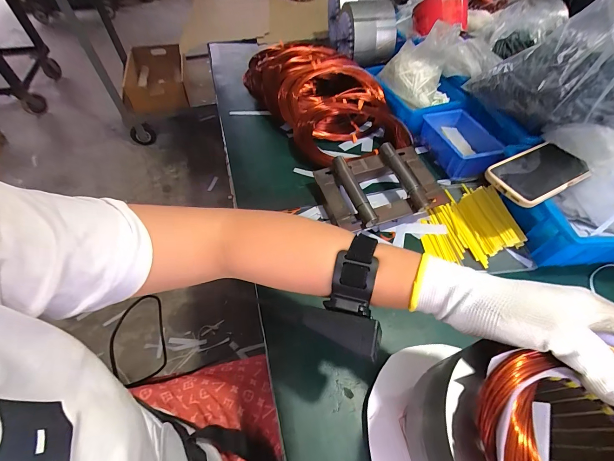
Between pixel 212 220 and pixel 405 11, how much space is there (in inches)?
35.84

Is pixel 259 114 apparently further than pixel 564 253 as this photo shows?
Yes

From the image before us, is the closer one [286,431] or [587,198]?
[286,431]

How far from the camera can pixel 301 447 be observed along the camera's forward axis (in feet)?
1.064

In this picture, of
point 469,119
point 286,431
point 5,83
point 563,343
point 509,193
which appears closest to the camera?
point 563,343

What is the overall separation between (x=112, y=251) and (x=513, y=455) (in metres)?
0.282

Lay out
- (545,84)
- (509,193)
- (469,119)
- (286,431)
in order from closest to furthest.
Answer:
(286,431), (509,193), (545,84), (469,119)

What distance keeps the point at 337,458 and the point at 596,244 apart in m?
0.430

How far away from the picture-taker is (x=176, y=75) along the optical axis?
66.90 inches

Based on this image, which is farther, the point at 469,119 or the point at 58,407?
the point at 469,119

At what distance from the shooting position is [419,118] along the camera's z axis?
595mm

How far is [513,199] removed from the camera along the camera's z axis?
1.360 feet

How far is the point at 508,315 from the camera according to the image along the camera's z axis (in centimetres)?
20.0

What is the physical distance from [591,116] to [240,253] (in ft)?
1.764

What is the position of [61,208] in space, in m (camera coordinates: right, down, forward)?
(-0.165, -0.015, 0.197)

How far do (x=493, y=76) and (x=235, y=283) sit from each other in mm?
1086

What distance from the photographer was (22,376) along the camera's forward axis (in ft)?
0.560

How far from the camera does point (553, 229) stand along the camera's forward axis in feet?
1.386

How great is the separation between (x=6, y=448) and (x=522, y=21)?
105.3 centimetres

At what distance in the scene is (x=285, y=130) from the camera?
0.642 m

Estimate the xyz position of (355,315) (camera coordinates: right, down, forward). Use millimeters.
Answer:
(42, 74, 255)

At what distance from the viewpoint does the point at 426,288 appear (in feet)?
0.770

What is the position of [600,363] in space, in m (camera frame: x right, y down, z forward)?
(0.177, 0.080, 0.176)
